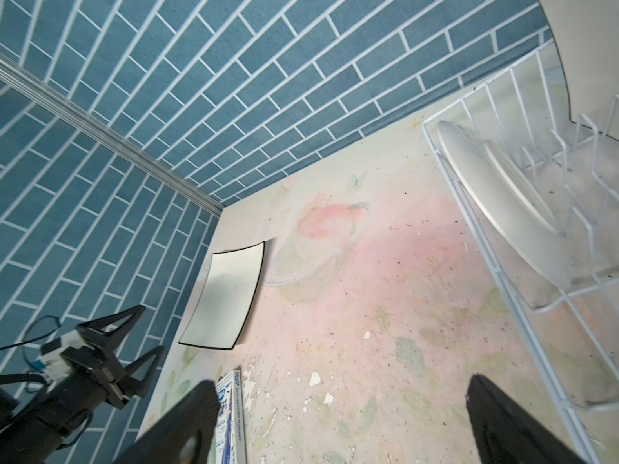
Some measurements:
sideways offset the pale dish located at (505, 198) vs gripper
Use centimetres. 13.1 to the right
What up/down adjustment of the end effector, in its own frame, centers it on the pale dish located at (505, 198) (centimetres)? 2.3 up
What's the z-distance of the pale dish located at (505, 198) from the camera (centimetres)? Number only. 20.3
